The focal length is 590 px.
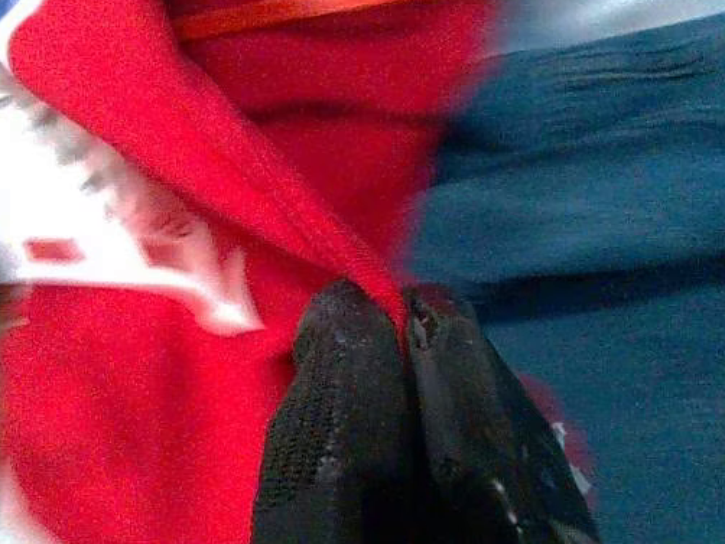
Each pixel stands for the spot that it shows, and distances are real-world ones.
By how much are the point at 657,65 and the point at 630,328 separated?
8.9cm

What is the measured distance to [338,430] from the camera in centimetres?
6.1

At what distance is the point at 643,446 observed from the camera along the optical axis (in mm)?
181

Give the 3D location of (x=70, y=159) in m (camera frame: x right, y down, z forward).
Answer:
(-0.090, -0.035, 0.177)

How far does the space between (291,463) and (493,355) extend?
0.03 metres

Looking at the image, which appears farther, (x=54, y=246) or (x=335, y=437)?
(x=54, y=246)

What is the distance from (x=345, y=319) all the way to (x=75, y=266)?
144mm

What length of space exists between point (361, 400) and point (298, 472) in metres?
0.01

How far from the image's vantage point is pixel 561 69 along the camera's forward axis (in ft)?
0.65

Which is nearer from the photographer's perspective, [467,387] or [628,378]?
[467,387]

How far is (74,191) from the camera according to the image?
0.18 metres

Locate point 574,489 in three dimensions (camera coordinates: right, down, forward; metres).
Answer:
(0.022, 0.023, 0.064)

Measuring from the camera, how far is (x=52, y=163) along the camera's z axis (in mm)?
180

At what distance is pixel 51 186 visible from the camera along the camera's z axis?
0.601ft

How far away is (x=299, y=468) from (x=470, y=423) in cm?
1.8

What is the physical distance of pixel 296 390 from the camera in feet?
0.23

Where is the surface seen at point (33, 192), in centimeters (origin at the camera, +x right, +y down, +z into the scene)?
(-10.7, -2.6, 18.6)

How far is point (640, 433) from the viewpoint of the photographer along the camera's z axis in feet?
0.59

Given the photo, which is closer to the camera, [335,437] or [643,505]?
[335,437]

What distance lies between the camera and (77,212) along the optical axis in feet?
0.60

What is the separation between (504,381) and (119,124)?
0.09 meters
